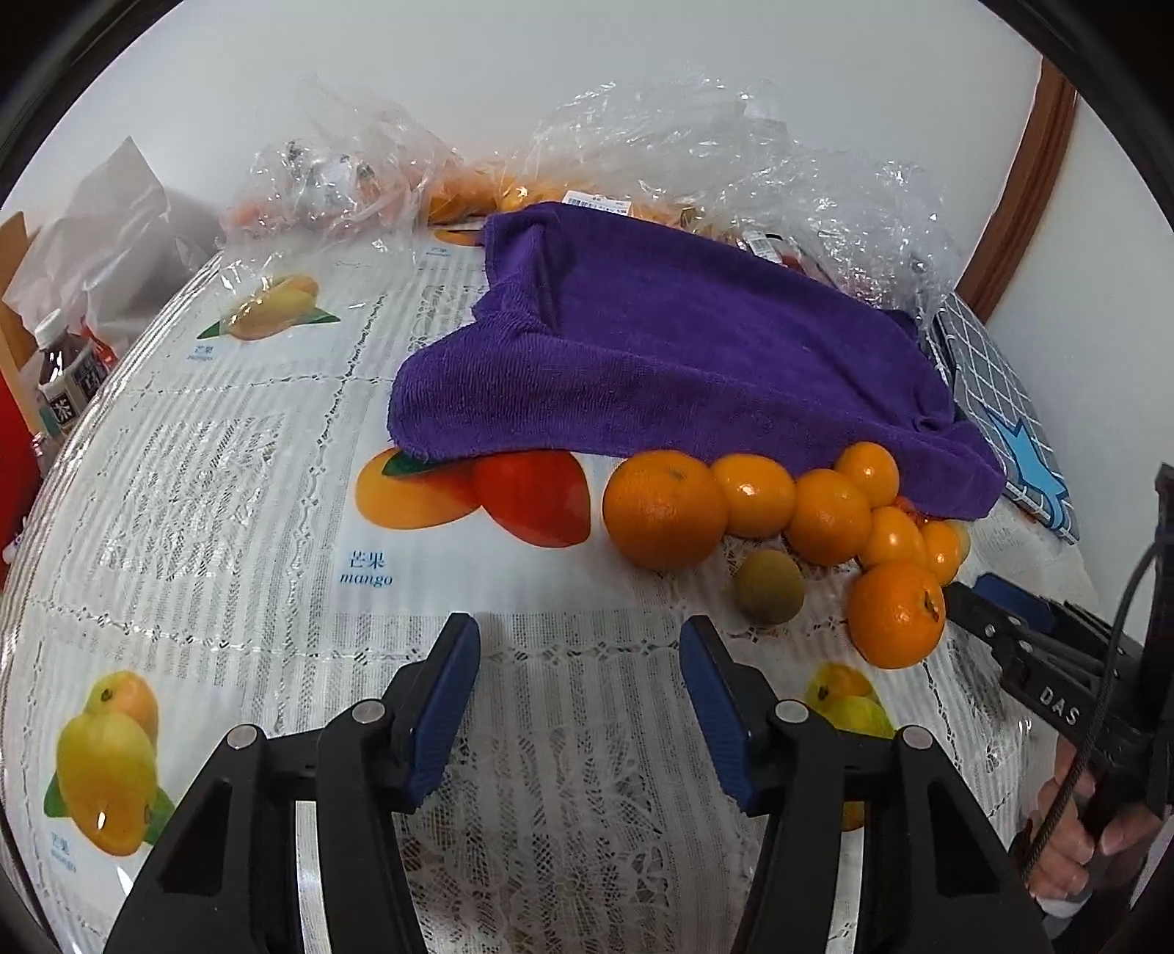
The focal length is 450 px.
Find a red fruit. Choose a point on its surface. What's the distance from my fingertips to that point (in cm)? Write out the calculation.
Where the fingertips would meet: pixel (579, 626), depth ≈ 13.1 cm
Red fruit: pixel (536, 494), depth ≈ 15.8 cm
Ahead = object depth - fingertip depth = 15.8 - 13.1 = 2.7 cm
Right of the fingertips ≈ -1.5 cm
Down from the fingertips ≈ -3.9 cm
Total distance = sqrt(ahead^2 + right^2 + down^2) = sqrt(2.7^2 + (-1.5)^2 + (-3.9)^2) = 5.0 cm
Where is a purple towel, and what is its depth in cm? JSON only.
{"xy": [617, 336], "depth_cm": 23.0}
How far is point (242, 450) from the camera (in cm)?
14.1
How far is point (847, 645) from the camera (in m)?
0.15
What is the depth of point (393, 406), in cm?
15.2
